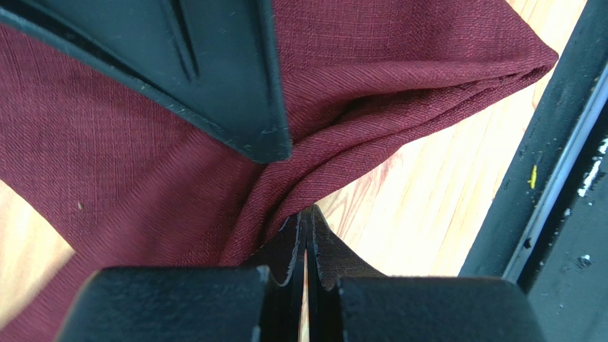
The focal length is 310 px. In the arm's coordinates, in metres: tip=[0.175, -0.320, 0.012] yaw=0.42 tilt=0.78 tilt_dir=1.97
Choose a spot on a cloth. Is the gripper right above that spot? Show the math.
Cloth: at (397, 65)
Where the gripper would land: (306, 211)
Gap right in the image: about 0.037 m
Gap up in the image: about 0.066 m
Image right, in the arm's axes = (cos(yaw), sin(yaw)) = (cos(0.42), sin(0.42)) = (0.913, 0.408)
Image up, in the arm's axes = (-sin(yaw), cos(yaw)) = (-0.408, 0.913)
Move = gap right * image right + gap up * image up = 0.037 * (0.913, 0.408) + 0.066 * (-0.408, 0.913) = (0.007, 0.075) m
Goal = tip + move = (0.175, -0.320) + (0.007, 0.075) = (0.182, -0.245) m
Length of the move = sqrt(0.007^2 + 0.075^2) = 0.075 m
Lined up (within 0.02 m)? 0.075 >= 0.02, so no
